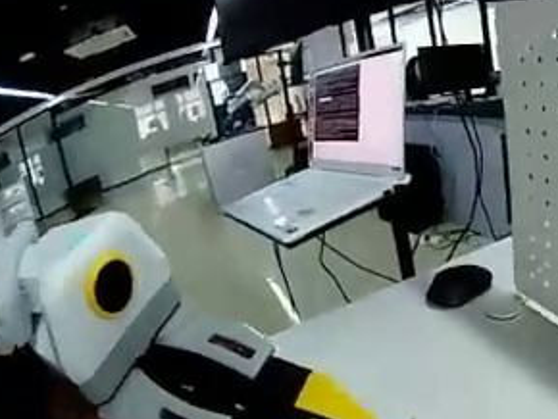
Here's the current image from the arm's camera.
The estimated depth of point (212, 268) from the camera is 3124 mm.
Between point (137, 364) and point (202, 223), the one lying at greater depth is point (202, 223).
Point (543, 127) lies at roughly 340 mm from the camera.
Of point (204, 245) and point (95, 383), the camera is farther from point (204, 245).
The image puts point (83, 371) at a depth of 150 mm.
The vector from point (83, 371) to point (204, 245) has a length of 3591 mm.
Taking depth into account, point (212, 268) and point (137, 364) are 2999 mm apart.
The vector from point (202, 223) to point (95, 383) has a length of 4159 mm.
